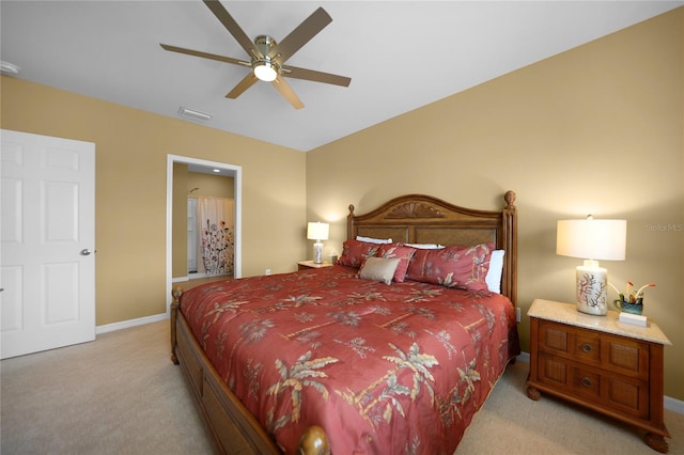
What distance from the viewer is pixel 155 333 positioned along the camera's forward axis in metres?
2.95

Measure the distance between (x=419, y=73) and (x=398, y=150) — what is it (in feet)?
3.34

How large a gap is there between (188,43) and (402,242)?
9.23 feet

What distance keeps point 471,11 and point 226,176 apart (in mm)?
6164

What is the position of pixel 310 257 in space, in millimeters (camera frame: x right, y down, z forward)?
(-608, 587, 4895)

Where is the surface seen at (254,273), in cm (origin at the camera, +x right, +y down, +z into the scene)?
(-146, 78, 427)

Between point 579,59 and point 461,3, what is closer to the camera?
point 461,3

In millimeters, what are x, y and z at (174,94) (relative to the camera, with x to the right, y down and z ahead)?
(-1887, -1501, 2865)

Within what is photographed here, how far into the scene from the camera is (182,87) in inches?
107

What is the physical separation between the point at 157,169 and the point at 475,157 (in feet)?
12.8

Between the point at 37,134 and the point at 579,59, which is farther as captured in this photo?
the point at 37,134

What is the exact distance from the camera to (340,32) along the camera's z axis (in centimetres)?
195

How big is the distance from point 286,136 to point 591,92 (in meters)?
3.61

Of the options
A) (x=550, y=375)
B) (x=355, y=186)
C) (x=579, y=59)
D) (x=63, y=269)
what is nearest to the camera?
(x=550, y=375)

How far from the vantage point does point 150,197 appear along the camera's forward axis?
3.32 metres

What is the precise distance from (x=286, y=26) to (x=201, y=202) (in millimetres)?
5244

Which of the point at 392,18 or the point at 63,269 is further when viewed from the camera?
the point at 63,269

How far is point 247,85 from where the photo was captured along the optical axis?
217 centimetres

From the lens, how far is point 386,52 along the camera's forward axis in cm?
217

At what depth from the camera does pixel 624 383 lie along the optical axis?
4.97 feet

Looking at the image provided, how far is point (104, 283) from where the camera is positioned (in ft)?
9.91

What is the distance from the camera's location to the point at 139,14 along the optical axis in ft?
5.97

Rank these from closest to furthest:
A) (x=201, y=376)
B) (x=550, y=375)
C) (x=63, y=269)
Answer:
(x=201, y=376) < (x=550, y=375) < (x=63, y=269)
